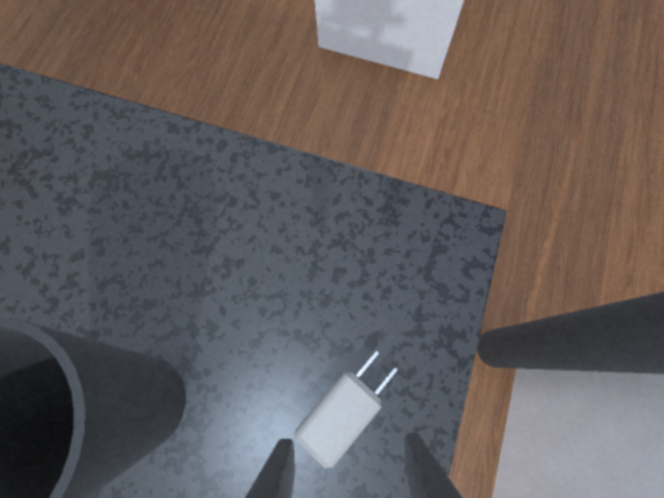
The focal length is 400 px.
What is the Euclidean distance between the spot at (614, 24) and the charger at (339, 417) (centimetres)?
154.2 cm
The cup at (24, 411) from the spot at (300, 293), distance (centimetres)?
13.1 cm
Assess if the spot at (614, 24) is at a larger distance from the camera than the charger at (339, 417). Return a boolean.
true
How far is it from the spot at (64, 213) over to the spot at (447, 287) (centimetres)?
23.2 cm
